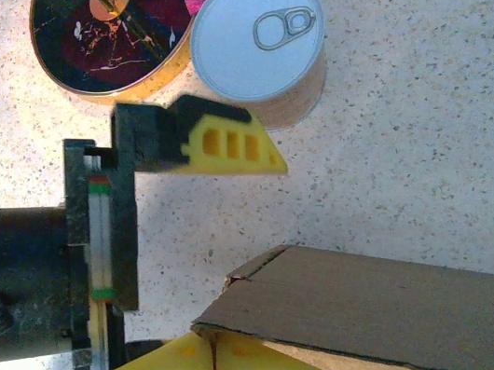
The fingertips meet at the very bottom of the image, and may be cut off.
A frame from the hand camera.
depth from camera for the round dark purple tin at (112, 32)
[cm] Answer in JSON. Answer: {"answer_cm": 27.7}
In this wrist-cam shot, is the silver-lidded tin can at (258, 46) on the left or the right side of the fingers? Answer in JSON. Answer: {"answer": "right"}
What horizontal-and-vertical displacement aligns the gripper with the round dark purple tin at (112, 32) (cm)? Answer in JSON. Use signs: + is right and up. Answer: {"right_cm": -7.8, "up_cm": 7.7}
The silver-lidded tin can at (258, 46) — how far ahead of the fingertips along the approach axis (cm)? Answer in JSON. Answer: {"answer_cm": 15.2}
